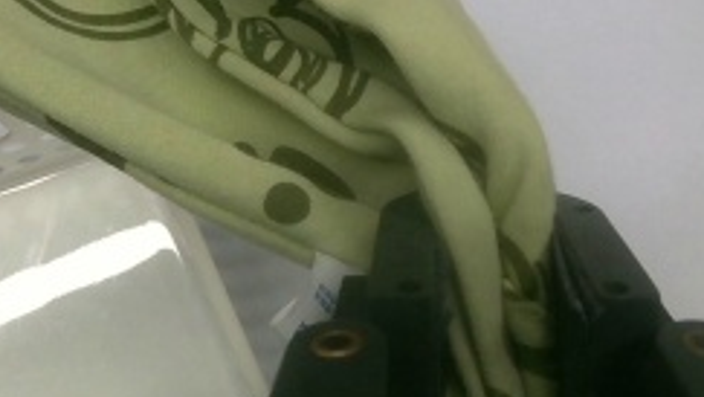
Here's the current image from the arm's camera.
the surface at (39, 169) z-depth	10.9 in
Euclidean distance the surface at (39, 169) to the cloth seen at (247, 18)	7.9 in
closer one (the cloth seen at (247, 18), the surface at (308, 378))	The surface at (308, 378)
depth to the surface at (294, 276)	11.6 in
